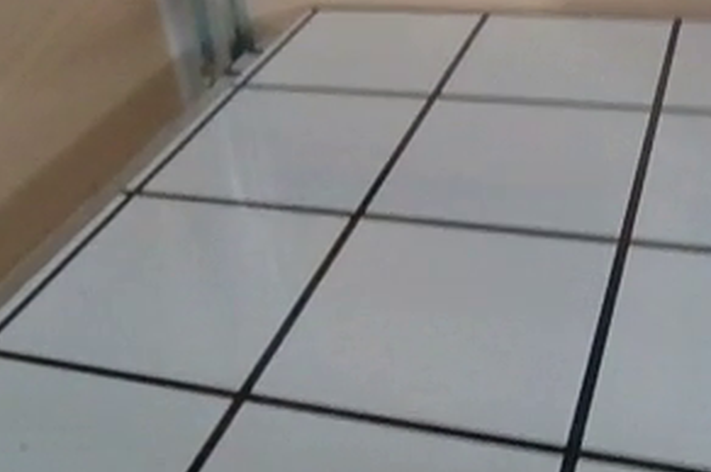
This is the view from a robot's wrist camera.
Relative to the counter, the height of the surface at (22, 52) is 0.036 m.
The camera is 0.196 m above the counter.
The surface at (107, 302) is 0.000 m above the counter.
